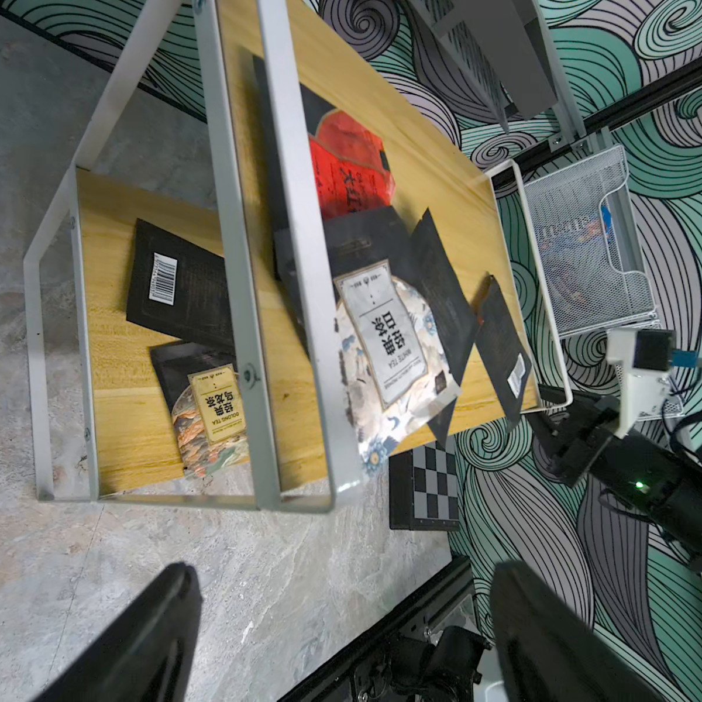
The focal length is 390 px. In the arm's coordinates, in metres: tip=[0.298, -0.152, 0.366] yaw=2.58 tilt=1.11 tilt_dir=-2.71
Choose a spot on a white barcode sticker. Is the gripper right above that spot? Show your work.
White barcode sticker: pixel (164, 274)
Spot straight below the gripper: (22, 545)
Offset right in the image ≈ 0.011 m
Offset up in the image ≈ 0.171 m
Image right, in the arm's axes = (cos(yaw), sin(yaw)) = (cos(2.58), sin(2.58)) = (-0.846, 0.533)
Image up, in the arm's axes = (-sin(yaw), cos(yaw)) = (-0.533, -0.846)
Move = offset right * image right + offset up * image up = 0.011 * (-0.846, 0.533) + 0.171 * (-0.533, -0.846) = (-0.100, -0.139) m
New position = tip + move = (0.298, -0.152) + (-0.100, -0.139) = (0.198, -0.291) m
Distance to move = sqrt((-0.100)^2 + (-0.139)^2) = 0.171 m
Lined up (within 0.02 m)? 0.171 >= 0.02, so no
